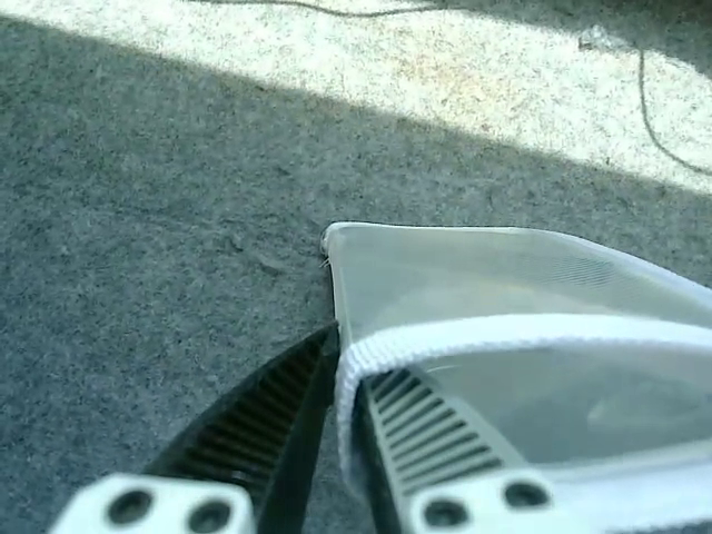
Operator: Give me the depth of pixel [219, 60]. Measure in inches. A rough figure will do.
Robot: Somewhere near 12in.
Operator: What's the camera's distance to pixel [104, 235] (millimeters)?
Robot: Maybe 300mm.
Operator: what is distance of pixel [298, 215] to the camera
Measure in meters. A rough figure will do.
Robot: Depth: 0.30m.
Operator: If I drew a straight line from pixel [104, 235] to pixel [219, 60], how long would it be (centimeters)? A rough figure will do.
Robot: Roughly 13cm in a straight line.
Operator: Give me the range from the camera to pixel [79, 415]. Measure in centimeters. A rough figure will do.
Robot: Close to 29cm.
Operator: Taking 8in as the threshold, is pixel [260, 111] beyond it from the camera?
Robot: yes
